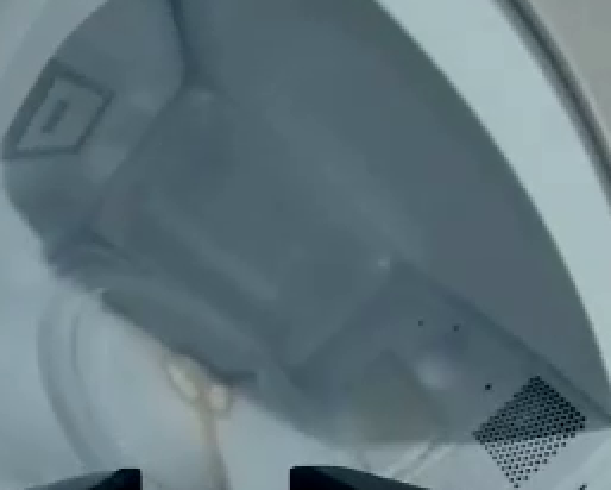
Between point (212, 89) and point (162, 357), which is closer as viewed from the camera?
point (162, 357)

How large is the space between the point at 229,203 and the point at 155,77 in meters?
0.125

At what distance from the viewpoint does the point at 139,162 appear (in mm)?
284

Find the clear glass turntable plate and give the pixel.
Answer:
(129,424)

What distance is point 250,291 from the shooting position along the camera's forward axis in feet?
1.117

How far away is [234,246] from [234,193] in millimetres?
48

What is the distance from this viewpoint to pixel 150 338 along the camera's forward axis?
0.217 m

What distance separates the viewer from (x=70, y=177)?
0.218 meters

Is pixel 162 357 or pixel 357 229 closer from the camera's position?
pixel 162 357

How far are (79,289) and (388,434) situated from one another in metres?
0.252

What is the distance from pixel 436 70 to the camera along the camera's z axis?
8.6 cm

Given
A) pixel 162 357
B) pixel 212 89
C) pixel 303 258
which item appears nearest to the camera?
pixel 162 357

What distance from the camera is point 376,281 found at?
365mm

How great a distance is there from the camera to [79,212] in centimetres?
24.5

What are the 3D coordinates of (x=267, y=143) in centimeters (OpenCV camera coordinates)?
(-3.0, -8.7, 30.8)

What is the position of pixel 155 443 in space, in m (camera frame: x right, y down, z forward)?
(-0.071, 0.100, 0.152)

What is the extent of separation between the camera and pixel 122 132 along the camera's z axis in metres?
0.249
